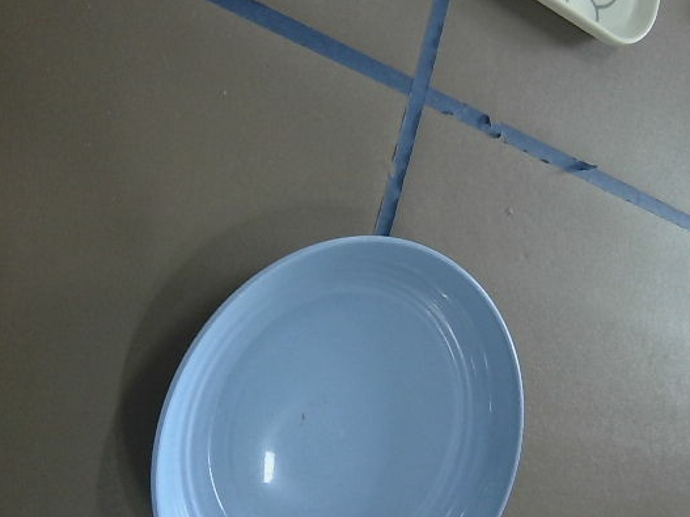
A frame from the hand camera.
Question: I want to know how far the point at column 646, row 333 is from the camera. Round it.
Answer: It's about 43 centimetres away.

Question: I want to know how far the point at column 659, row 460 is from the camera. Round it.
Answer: It's about 44 centimetres away.

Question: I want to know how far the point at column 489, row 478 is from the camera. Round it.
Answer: It's about 34 centimetres away.

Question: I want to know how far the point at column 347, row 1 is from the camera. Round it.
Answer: It's about 30 centimetres away.

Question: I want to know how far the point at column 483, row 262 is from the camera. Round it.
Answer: It's about 35 centimetres away.

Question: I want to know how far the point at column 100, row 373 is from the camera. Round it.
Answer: It's about 25 centimetres away.

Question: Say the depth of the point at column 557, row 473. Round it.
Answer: It's roughly 39 centimetres from the lens.

